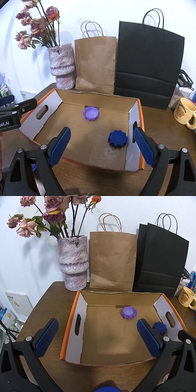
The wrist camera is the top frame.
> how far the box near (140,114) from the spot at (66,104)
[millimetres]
288 millimetres
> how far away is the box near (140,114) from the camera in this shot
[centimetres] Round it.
23 centimetres
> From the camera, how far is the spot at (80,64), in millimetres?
427 millimetres
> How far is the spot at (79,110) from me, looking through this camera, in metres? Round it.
0.34 metres
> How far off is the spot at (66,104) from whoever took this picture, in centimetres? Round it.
38 centimetres
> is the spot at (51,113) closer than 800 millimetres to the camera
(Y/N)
Y
